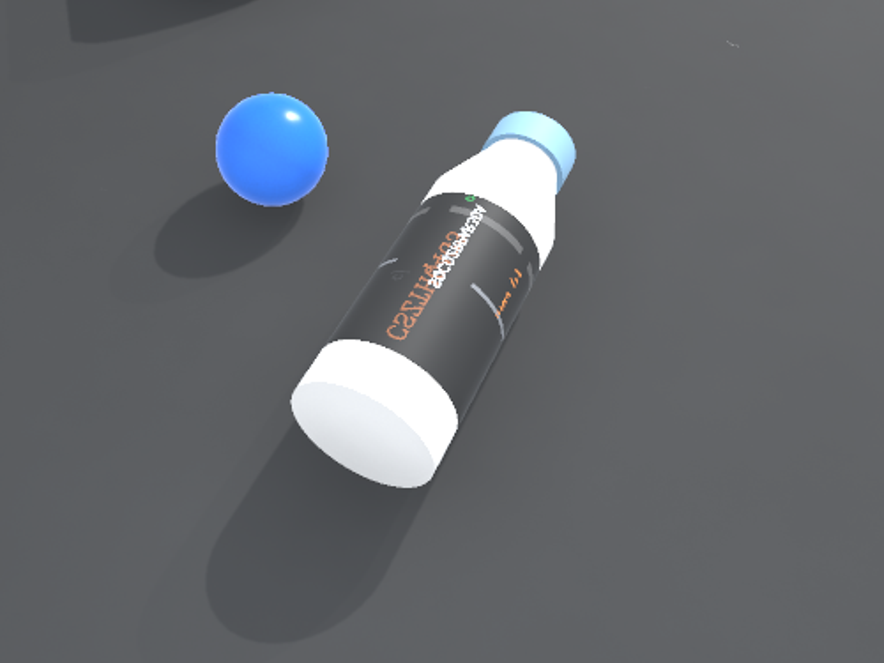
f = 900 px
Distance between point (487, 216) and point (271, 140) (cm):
8
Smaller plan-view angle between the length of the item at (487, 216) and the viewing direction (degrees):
21
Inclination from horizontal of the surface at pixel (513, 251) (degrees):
47
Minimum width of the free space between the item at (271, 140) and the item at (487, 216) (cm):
4
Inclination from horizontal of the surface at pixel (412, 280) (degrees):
10
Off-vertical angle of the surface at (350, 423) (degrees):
0
